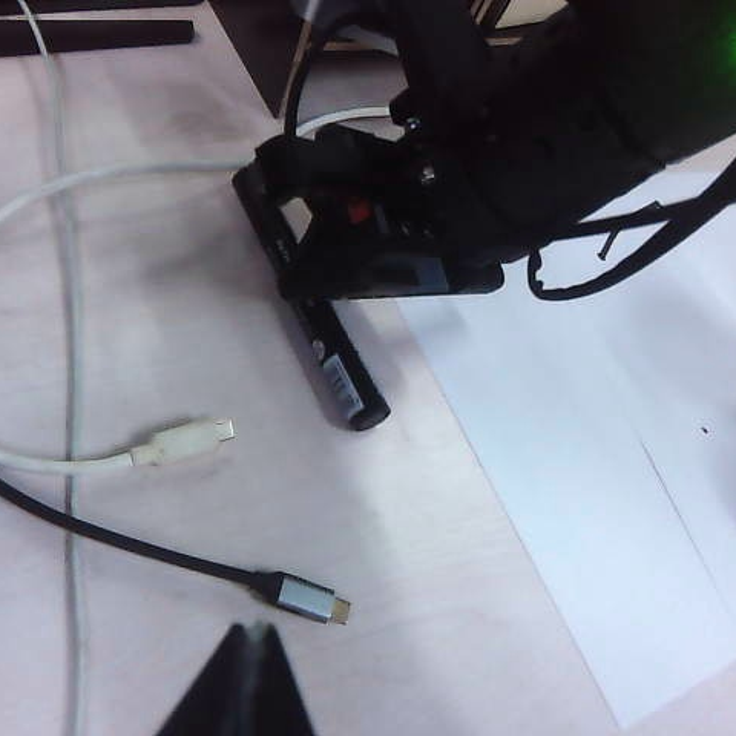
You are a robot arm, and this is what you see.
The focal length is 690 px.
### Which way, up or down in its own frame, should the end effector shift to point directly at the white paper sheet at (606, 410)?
down

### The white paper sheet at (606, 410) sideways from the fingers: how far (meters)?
right by 0.143 meters

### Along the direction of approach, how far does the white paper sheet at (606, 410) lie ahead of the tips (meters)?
around 0.223 meters

